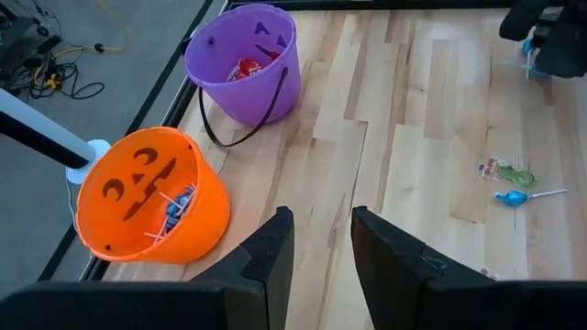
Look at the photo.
For the orange bucket at (153, 163) to end up horizontally centred in the image, which way sideways does it need to move?
Answer: Right
Does the hand show up to the right of the blue lollipop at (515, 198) in the frame?
Answer: No
